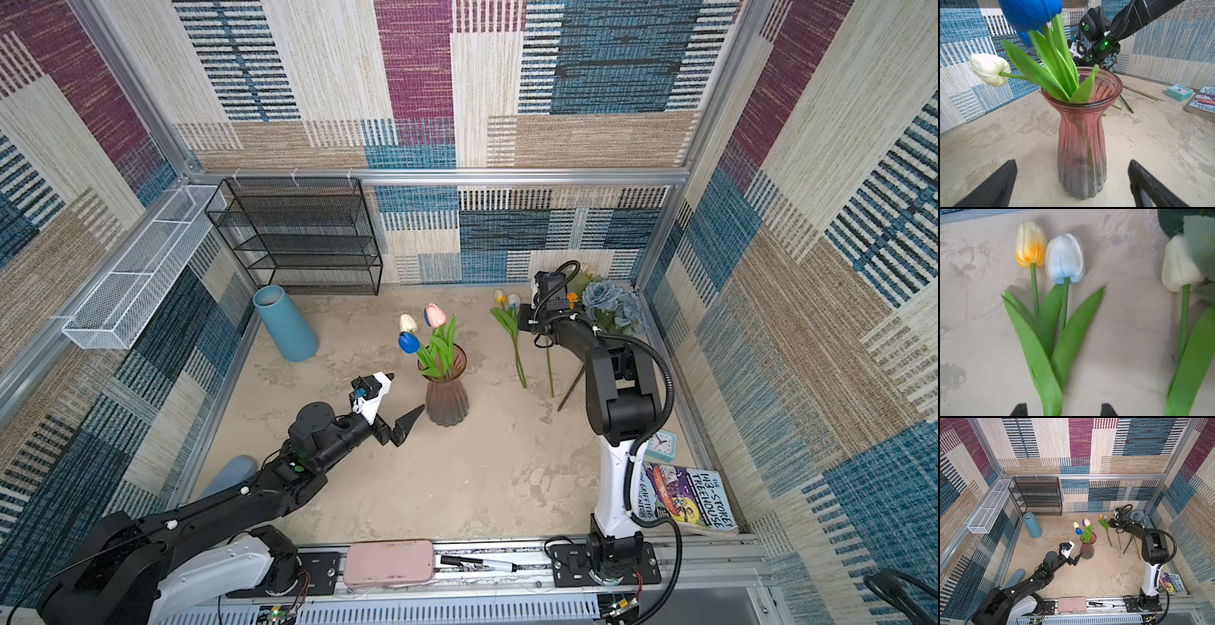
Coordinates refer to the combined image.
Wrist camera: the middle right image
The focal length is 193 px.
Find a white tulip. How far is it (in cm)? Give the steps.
Pixel: (1178, 266)
Edge pixels: (1166, 244), (1185, 284)
Size in pixels = sqrt((1185 - 1166)^2 + (284 - 244)^2) = 44 px
Physical size: about 3.4 cm
Distance = focal length * physical size / size in pixels = 193 * 3.4 / 44 = 14.9 cm
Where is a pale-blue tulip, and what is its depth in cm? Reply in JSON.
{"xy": [1065, 258], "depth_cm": 16.3}
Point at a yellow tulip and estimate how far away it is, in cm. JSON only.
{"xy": [1031, 246], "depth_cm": 18.1}
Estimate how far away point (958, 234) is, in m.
0.256
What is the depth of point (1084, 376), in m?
0.167
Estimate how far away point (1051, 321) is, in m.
0.170
